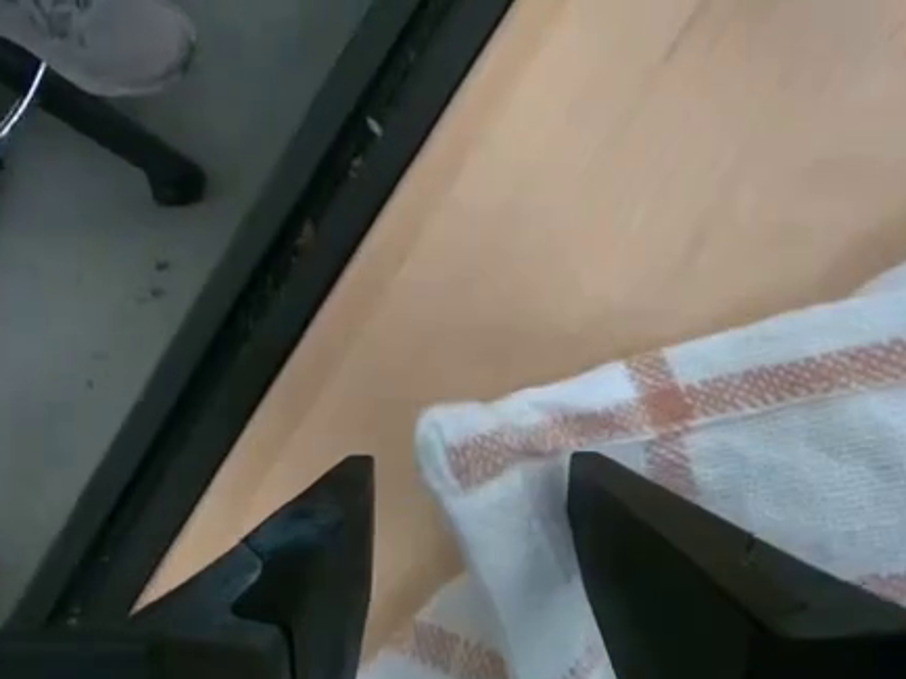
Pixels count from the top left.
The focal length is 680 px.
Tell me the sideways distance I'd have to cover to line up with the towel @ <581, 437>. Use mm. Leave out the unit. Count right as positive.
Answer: +17
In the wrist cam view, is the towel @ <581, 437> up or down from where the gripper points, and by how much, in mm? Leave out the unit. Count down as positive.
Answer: -10
